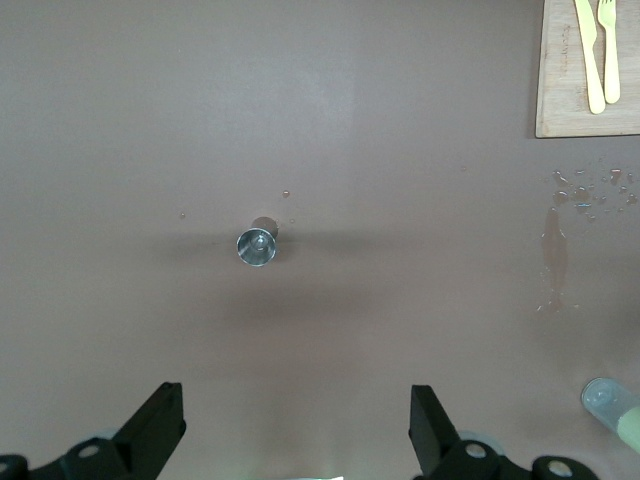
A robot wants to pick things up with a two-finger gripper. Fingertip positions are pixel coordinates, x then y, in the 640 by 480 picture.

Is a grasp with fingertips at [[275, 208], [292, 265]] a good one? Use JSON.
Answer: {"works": false, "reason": "slips"}

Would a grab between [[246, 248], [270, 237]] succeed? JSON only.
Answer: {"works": false, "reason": "too_narrow"}

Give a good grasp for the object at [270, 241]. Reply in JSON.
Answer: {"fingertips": [[232, 234], [283, 251]]}

